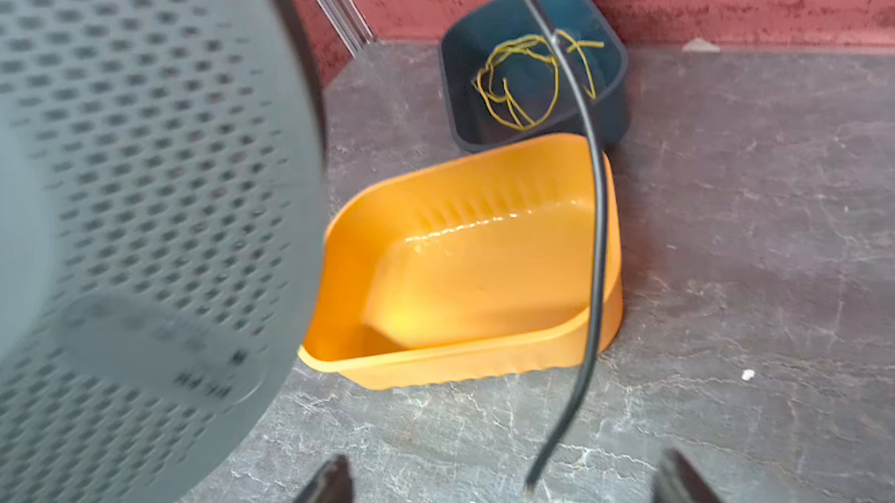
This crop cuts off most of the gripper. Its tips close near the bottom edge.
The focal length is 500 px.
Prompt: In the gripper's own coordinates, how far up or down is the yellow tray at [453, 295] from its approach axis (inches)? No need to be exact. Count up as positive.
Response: -6

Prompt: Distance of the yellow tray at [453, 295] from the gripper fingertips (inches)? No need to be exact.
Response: 13

